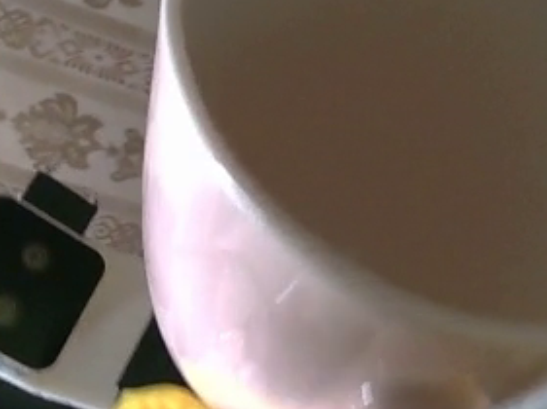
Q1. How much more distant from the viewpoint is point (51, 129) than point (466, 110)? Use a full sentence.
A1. Behind point (466, 110), at a greater camera distance, sits point (51, 129), by 50.4cm.

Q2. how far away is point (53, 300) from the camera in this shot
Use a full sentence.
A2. Measured from the camera, point (53, 300) is 22.1cm away.

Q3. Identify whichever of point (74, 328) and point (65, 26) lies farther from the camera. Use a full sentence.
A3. Between point (74, 328) and point (65, 26), the more distant from the lens is point (65, 26).

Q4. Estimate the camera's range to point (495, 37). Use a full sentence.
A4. In camera coordinates, point (495, 37) has a depth of 12.2cm.

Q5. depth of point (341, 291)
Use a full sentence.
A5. Point (341, 291) is at a depth of 7.9cm.

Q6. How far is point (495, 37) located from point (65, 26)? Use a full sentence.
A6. Measured in 3D, the distance from point (495, 37) to point (65, 26) is 53.8cm.

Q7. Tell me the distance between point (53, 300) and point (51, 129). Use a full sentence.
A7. Measured point to point, point (53, 300) and point (51, 129) are 43.6cm apart.

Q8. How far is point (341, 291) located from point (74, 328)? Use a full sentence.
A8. Taking depth into account, point (341, 291) and point (74, 328) are 16.1cm apart.

